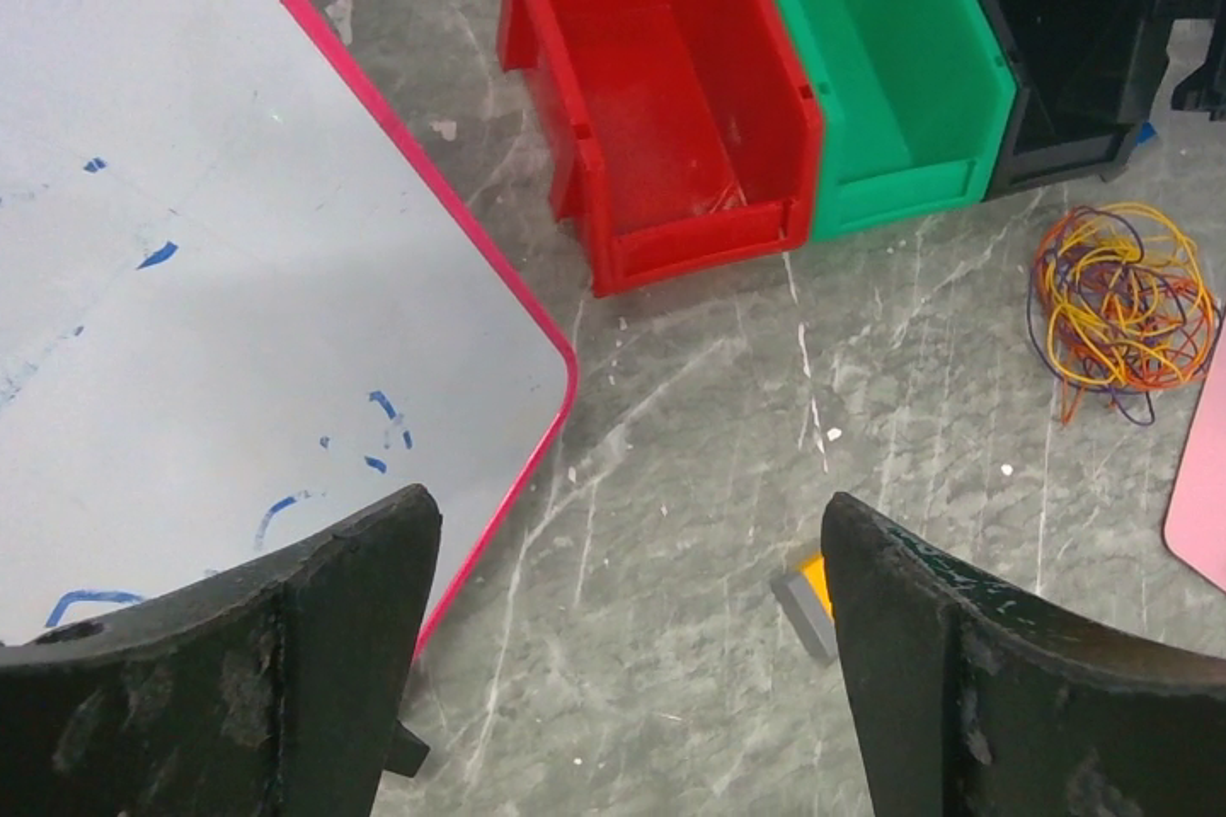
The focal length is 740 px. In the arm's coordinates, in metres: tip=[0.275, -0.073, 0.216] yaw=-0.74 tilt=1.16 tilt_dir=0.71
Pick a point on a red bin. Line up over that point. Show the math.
Red bin: at (681, 118)
Going straight down, the gripper lands at: (518, 558)
Gap right in the picture ≈ 0.076 m
Gap up in the picture ≈ 0.246 m
Picture right, in the arm's axes = (cos(yaw), sin(yaw)) = (cos(-0.74), sin(-0.74)) = (0.738, -0.674)
Picture up, in the arm's axes = (-sin(yaw), cos(yaw)) = (0.674, 0.738)
Move = gap right · picture right + gap up · picture up = 0.076 · (0.738, -0.674) + 0.246 · (0.674, 0.738) = (0.222, 0.130) m
New position = tip + move = (0.275, -0.073) + (0.222, 0.130) = (0.497, 0.057) m
Distance to move = √(0.222² + 0.130²) = 0.257 m
Lined up before moving (within 0.02 m)? 0.257 ≥ 0.02, so no
